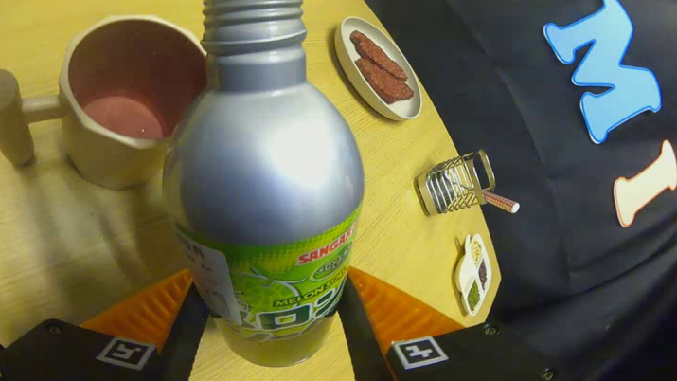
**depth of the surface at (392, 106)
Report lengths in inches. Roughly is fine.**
18in

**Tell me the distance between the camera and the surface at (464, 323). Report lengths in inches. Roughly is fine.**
19in

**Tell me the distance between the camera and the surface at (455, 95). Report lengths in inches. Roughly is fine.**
27in

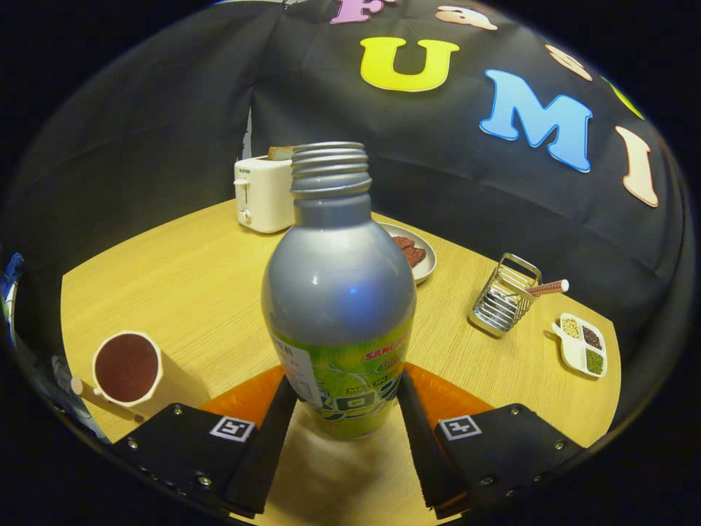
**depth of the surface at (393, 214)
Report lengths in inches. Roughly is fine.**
28in

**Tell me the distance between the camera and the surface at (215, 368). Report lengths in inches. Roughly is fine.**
8in

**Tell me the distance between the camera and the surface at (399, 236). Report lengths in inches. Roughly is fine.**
18in

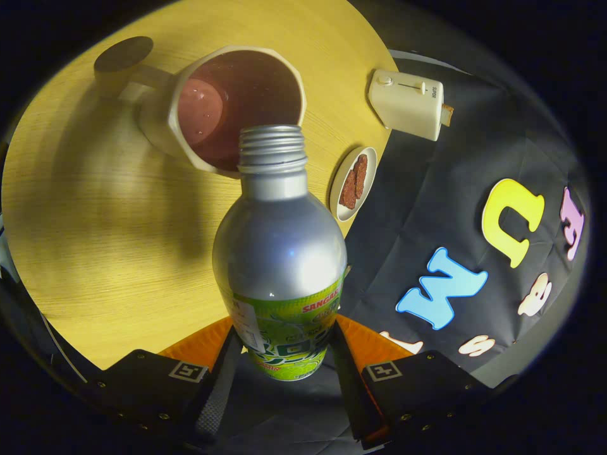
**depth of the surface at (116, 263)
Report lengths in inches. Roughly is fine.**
6in

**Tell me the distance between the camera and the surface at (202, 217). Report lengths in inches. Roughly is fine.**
9in

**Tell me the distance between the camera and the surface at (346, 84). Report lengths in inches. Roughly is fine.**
12in

